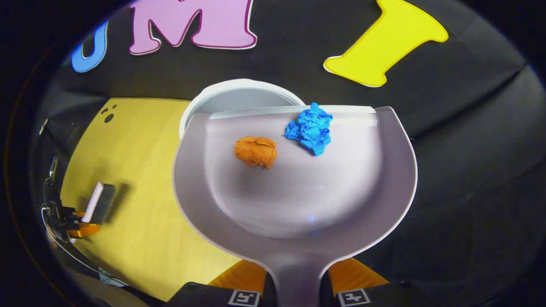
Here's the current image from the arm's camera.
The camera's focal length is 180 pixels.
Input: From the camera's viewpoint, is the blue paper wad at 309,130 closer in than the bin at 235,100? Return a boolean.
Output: true
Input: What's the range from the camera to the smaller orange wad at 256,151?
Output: 17 centimetres
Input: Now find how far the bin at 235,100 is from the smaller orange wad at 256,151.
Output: 24 centimetres
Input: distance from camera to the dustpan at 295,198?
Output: 16 centimetres
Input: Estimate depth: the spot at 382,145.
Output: 15 centimetres
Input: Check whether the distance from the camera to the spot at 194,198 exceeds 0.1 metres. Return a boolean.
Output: true
